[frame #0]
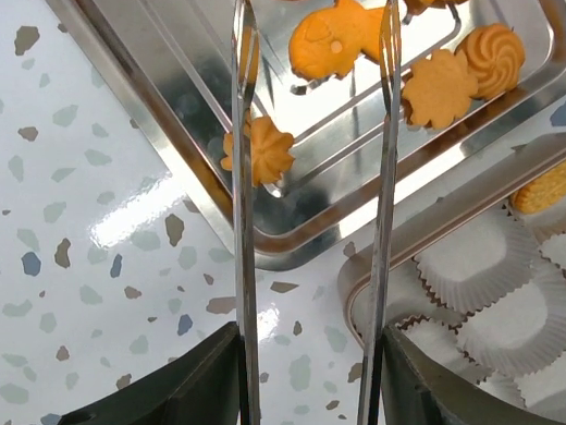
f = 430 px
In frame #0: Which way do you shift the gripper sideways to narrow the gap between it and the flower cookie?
right
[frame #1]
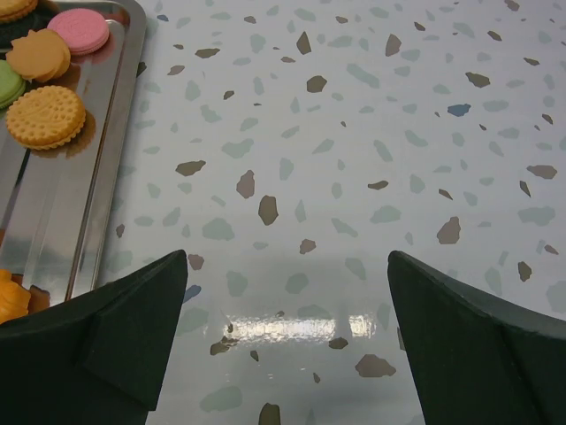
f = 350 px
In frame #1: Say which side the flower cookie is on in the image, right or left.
left
